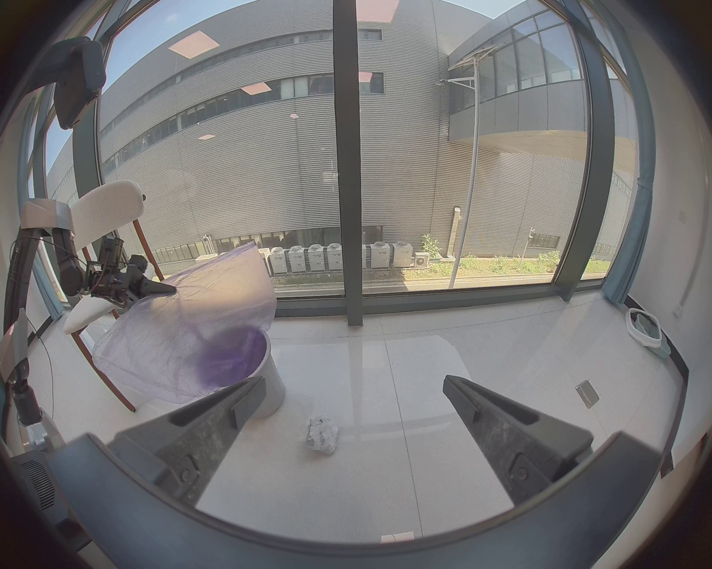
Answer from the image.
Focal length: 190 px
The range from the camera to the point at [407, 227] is 817 mm.
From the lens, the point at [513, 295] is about 935 mm away.
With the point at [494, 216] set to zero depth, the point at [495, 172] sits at -105 mm.
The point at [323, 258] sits 868 mm from the camera.
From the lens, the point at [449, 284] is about 968 mm away.
